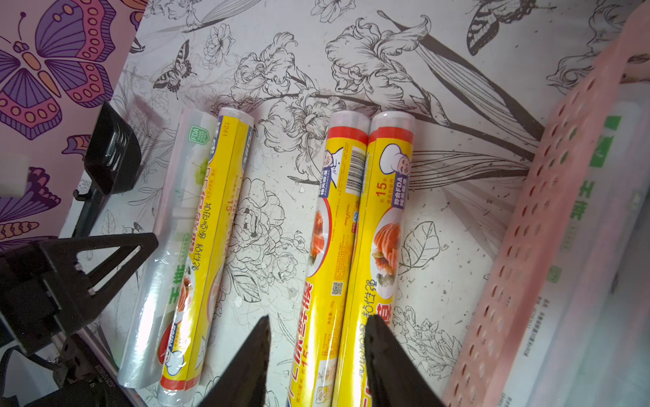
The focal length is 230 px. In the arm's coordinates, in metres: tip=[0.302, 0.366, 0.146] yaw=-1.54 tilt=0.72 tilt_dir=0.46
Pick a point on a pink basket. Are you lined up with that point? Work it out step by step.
Pink basket: at (576, 119)
Where the gripper would land if lowered straight down: (361, 289)
Offset right in the picture ≈ 0.132 m
Offset up in the picture ≈ 0.100 m
Picture right, in the arm's axes = (cos(yaw), sin(yaw)) = (cos(-1.54), sin(-1.54)) = (0.031, -1.000)
Picture up, in the arm's axes = (-sin(yaw), cos(yaw)) = (1.000, 0.031)
Move = offset right · picture right + offset up · picture up = 0.132 · (0.031, -1.000) + 0.100 · (1.000, 0.031) = (0.104, -0.129) m
Target = tip + move = (0.302, 0.366) + (0.104, -0.129) = (0.406, 0.237) m
Length of the move = √(0.104² + (-0.129)²) = 0.166 m
Lined up (within 0.02 m)? 0.166 ≥ 0.02, so no
